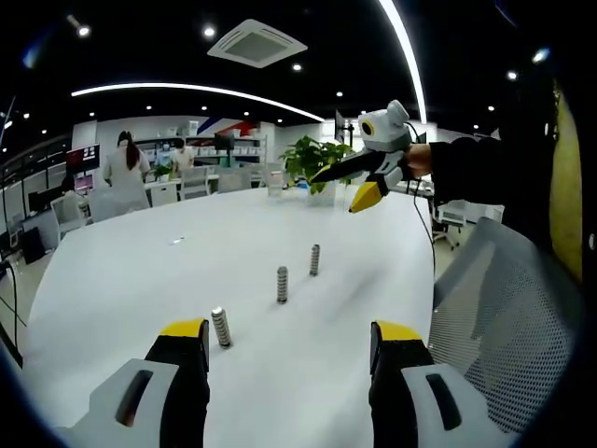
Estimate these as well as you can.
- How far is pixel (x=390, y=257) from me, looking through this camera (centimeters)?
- 43.2 centimeters
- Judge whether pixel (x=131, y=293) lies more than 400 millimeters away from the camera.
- No
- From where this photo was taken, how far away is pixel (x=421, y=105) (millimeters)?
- 2741 millimeters
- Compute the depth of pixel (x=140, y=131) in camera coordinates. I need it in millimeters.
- 3725 millimeters
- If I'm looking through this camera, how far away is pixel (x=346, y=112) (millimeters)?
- 5085 millimeters
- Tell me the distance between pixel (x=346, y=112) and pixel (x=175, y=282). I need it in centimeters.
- 632.2 centimeters
